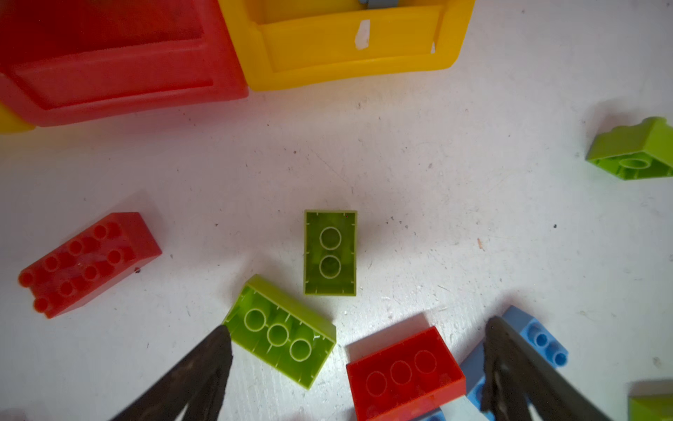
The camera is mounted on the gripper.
Rotate the picture so its right edge becomes the top. Is the lime green lego at (274, 326) now above or below the red lego at (410, 378)? Answer: below
Which way would a fan aimed from the red lego at (410, 378) at the blue lego at (524, 323) push the air, left or right as seen by the camera? Answer: right
If a laser pointer held at the blue lego at (524, 323) put its dot on the lime green lego at (274, 326), in which direction across the image was it shining, left or right? Answer: left
